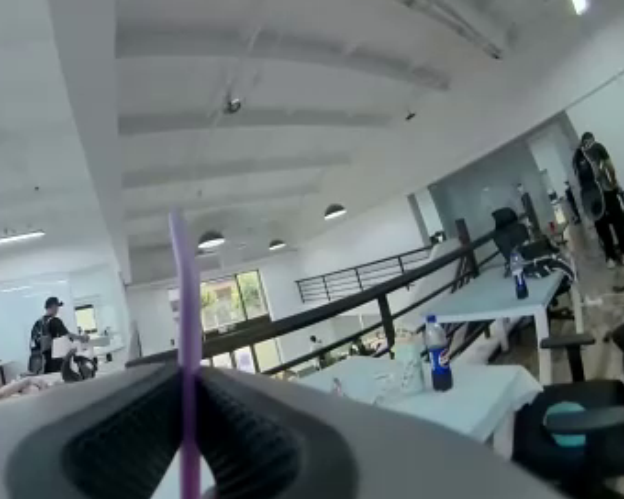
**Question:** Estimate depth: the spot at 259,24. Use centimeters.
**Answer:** 213.0cm

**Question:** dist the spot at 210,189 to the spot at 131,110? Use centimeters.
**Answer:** 285.1cm

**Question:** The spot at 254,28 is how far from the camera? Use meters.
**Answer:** 2.232m

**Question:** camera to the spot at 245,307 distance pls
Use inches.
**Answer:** 301.7in

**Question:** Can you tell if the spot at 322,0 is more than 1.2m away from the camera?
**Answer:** yes

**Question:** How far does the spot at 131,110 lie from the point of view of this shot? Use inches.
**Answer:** 99.4in

